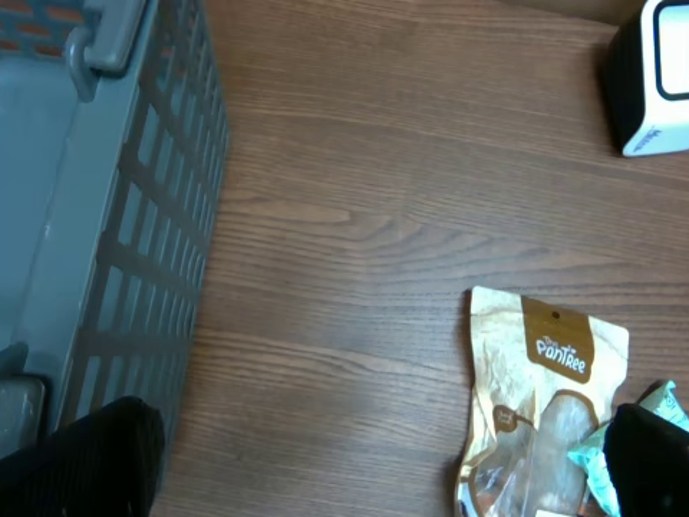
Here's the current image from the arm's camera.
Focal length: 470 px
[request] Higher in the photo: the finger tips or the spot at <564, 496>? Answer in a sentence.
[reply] In the photo, the finger tips appear higher than the spot at <564, 496>.
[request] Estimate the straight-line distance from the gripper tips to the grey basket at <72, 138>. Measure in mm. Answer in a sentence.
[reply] The Euclidean distance from the gripper fingertips to the grey basket at <72, 138> is 130 millimetres.
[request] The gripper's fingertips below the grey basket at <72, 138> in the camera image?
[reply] Yes.
